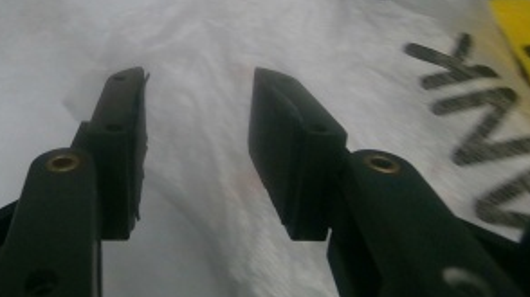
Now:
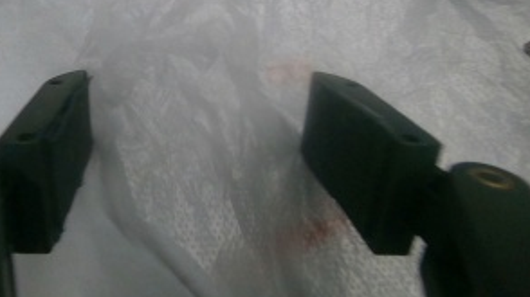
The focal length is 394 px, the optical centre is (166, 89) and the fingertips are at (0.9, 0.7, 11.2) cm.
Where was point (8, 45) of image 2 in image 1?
[44, 59]
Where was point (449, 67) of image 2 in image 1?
[357, 65]
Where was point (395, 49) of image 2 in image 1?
[321, 51]
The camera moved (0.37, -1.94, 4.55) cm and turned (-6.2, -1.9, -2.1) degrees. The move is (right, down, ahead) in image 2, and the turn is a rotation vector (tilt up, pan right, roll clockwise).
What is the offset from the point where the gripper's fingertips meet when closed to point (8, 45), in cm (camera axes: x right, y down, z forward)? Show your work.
In image 1: (44, 59)
Lens distortion: small
Corrected for the turn = (44, 59) rotated by (6.2, 1.9, 2.1) degrees = (58, 12)
Disparity in x = 58 − 8 = 50 px
Pixels from centre = 58 − 166 = -108 px
Depth = (focal length × move right − pixels from centre × move ahead) ÷ disparity = (394 × 0.37 − (-108) × 4.55) ÷ 50 = (145.78 − (-491.4)) ÷ 50 = 637.18 ÷ 50 = 12.7 cm
Right of the camera = (x − centre x) × depth ÷ focal length = (8 − 166) × 12.7 ÷ 394 = -5.1 cm
Down from the camera = (y − centre y) × depth ÷ focal length = (45 − 89) × 12.7 ÷ 394 = -1.4 cm
From the fingertips = (right, down, depth) − fingertips = (-5.1, -1.4, 12.7) − (0.9, 0.7, 11.2) = (-6.0, -2.1, 1.5) cm
Between the fingers? no
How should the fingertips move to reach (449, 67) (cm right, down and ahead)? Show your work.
In image 1: (357, 65)
Lens distortion: small
Corrected for the turn = (357, 65) rotated by (6.2, 1.9, 2.1) degrees = (377, 28)
Disparity in x = 377 − 449 = -72 px
Pixels from centre = 377 − 166 = 211 px
Depth = (focal length × move right − pixels from centre × move ahead) ÷ disparity = (394 × 0.37 − 211 × 4.55) ÷ (-72) = (145.78 − 960.05) ÷ (-72) = -814.27 ÷ (-72) = 11.3 cm
Right of the camera = (x − centre x) × depth ÷ focal length = (449 − 166) × 11.3 ÷ 394 = 8.1 cm
Down from the camera = (y − centre y) × depth ÷ focal length = (67 − 89) × 11.3 ÷ 394 = -0.6 cm
From the fingertips = (right, down, depth) − fingertips = (8.1, -0.6, 11.3) − (0.9, 0.7, 11.2) = (7.2, -1.3, 0.1) cm
Between the fingers? no
